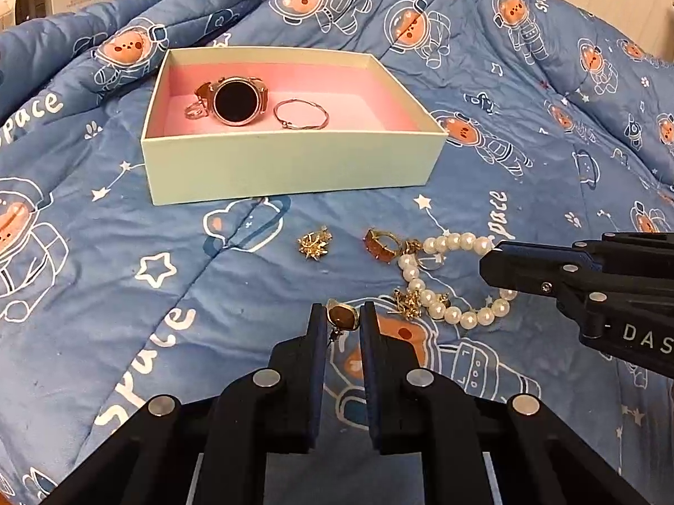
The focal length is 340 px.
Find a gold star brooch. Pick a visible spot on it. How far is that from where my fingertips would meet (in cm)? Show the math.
Where the fingertips would meet: pixel (344, 313), depth: about 13.1 cm
Gold star brooch: pixel (315, 245), depth: about 19.9 cm
Forward = object depth - fingertip depth = 19.9 - 13.1 = 6.8 cm
Right of the fingertips: about -1.7 cm
Down from the fingertips: about -2.2 cm
Distance = sqrt(forward^2 + right^2 + down^2) = sqrt(6.8^2 + (-1.7)^2 + (-2.2)^2) = 7.3 cm
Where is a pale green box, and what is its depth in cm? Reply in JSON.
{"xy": [290, 166], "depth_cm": 20.7}
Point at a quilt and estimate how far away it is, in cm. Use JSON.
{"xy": [66, 183], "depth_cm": 17.2}
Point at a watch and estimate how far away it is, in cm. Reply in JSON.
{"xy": [237, 102], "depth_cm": 25.3}
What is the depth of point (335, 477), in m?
0.112
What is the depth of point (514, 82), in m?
0.457
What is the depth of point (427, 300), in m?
0.186
